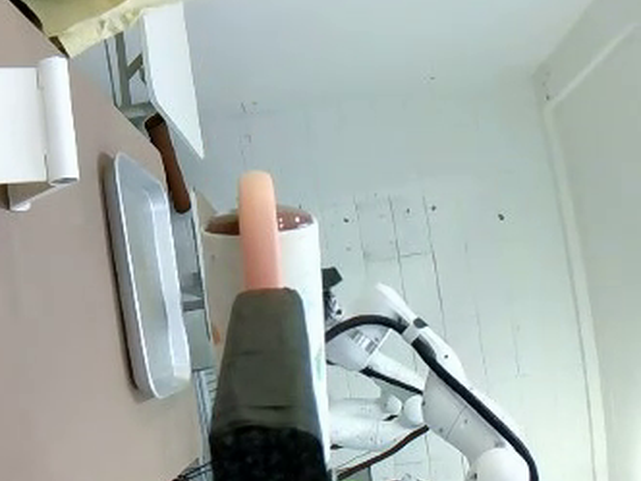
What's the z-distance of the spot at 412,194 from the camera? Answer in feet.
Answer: 13.0 feet
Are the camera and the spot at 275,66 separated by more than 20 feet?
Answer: nope
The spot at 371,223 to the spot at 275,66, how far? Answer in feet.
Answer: 3.4 feet
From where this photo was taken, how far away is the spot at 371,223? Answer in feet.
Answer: 12.9 feet
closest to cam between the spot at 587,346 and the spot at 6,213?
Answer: the spot at 6,213
